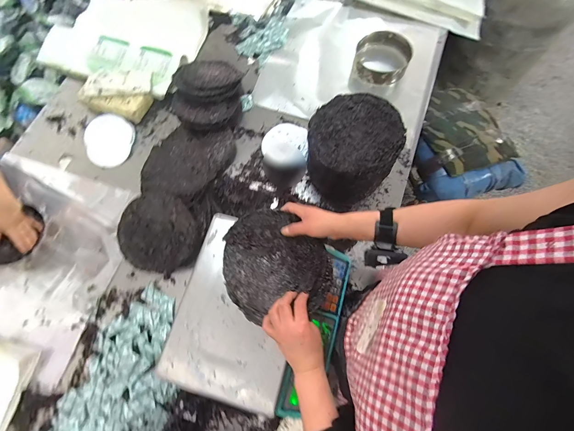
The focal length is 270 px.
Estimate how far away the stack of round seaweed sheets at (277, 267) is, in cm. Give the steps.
Endpoints: (261, 209), (261, 326)
Real size ≈ 22.3 cm
Size in the image = 326 − 209 = 117 px
Depth = focal length × real size / size in the image = 270 × 22.3 / 117 = 51.5 cm
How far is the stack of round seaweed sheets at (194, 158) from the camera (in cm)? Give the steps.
Endpoints: (144, 163), (231, 163)
Real size ≈ 24.7 cm
Size in the image = 231 − 144 = 87 px
Depth = focal length × real size / size in the image = 270 × 24.7 / 87 = 76.7 cm
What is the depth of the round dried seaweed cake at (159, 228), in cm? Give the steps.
Endpoints: (116, 234), (202, 234)
Real size ≈ 22.0 cm
Size in the image = 202 − 116 = 86 px
Depth = focal length × real size / size in the image = 270 × 22.0 / 86 = 69.1 cm
